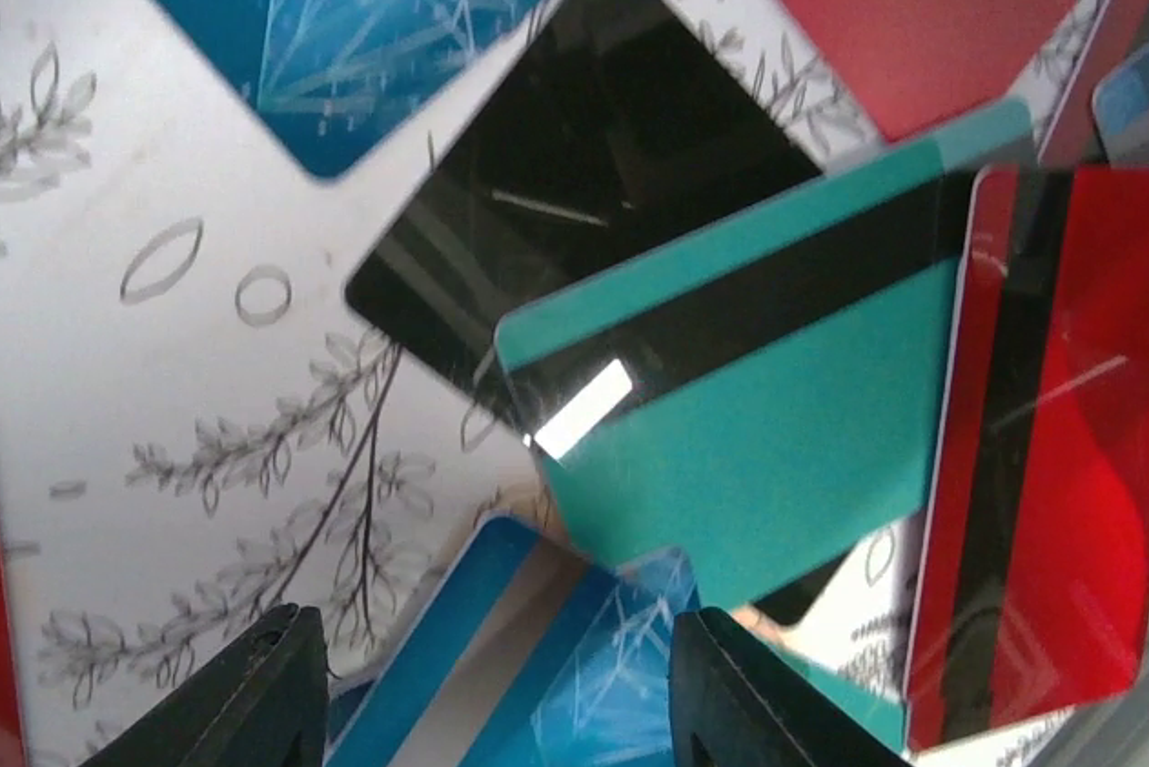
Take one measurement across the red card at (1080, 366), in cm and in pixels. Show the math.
Real span: about 9.5 cm
Edges: (1027, 719), (1110, 169)
Span in pixels = sqrt((1110 - 1027)^2 + (719 - 169)^2) = 556 px
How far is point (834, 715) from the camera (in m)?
0.065
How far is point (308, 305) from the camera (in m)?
0.091
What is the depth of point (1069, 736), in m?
0.145
